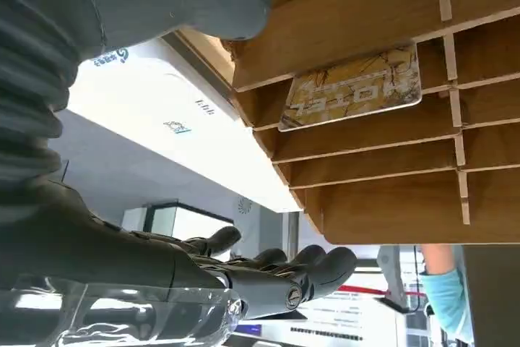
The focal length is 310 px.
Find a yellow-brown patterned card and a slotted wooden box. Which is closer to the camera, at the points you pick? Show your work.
Yellow-brown patterned card: at (367, 86), depth ≈ 12.2 cm
Slotted wooden box: at (480, 187), depth ≈ 20.4 cm
Depths: 12.2 < 20.4
Closer: yellow-brown patterned card
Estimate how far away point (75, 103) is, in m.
0.312
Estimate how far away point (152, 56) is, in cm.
22.1
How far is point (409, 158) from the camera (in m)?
0.180
